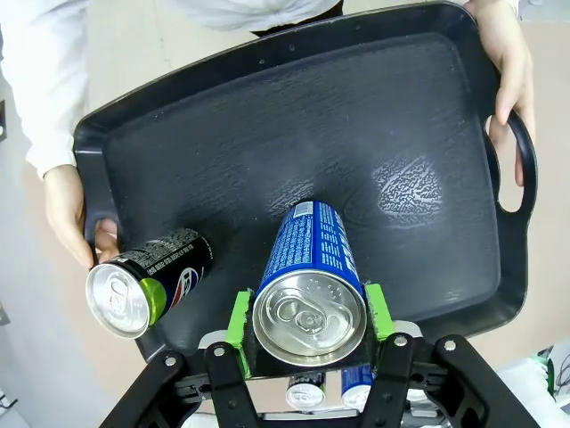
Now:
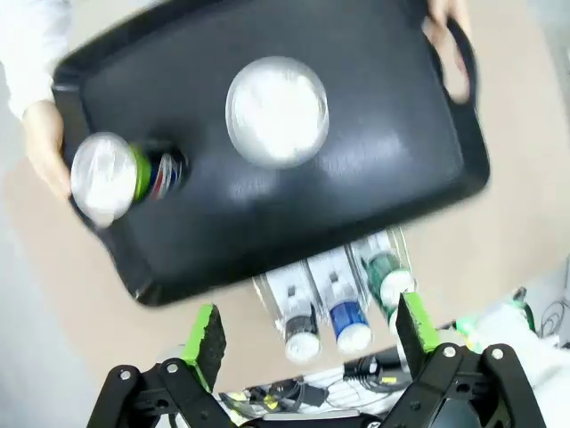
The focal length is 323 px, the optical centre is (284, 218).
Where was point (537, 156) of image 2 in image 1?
out of view
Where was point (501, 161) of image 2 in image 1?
[551, 214]
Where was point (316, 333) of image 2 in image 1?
[322, 385]
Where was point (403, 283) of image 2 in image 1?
hidden
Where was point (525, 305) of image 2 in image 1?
[548, 360]
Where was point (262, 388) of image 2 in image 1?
hidden
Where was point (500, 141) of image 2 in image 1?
[552, 191]
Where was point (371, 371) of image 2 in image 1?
hidden
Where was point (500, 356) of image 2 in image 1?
on the gripper
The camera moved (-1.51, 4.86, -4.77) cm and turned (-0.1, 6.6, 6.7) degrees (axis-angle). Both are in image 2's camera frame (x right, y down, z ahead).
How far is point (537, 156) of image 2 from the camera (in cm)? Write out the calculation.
Match in image 1: out of view, so can't triangulate
Estimated depth ≈ 49.0 cm
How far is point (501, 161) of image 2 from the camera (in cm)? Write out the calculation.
Match in image 1: (551, 214)
Lens distortion: too large to triangulate
Estimated depth ≈ 49.4 cm
